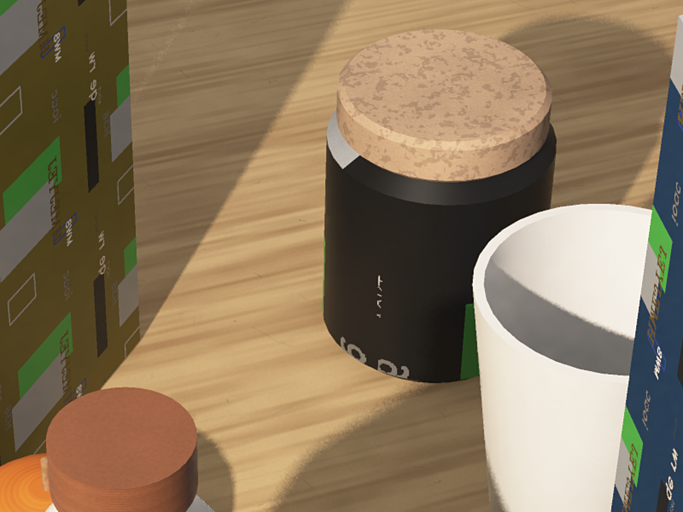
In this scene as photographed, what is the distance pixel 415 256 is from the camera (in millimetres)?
689

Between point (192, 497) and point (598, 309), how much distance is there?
23.6 cm

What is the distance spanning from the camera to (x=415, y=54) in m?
0.705

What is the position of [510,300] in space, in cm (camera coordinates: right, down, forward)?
(4.9, 1.3, 64.3)

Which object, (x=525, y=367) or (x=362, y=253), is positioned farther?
(x=362, y=253)

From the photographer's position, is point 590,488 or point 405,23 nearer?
point 590,488

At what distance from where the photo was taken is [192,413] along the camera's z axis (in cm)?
71.3

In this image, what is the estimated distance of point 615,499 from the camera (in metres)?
0.598

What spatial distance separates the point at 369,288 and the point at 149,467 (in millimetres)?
271

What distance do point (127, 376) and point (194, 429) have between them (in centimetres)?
28.0

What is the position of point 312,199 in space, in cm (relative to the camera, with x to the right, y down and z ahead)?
(-1.1, -2.0, 80.5)

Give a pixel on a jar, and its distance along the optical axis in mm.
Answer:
(427,193), 676 mm

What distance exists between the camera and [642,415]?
56.7cm

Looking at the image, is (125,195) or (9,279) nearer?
(9,279)

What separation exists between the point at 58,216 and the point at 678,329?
207mm

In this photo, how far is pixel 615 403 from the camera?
1.929 feet

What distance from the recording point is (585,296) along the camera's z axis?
65.6 cm

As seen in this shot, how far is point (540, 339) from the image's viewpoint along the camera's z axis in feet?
2.162
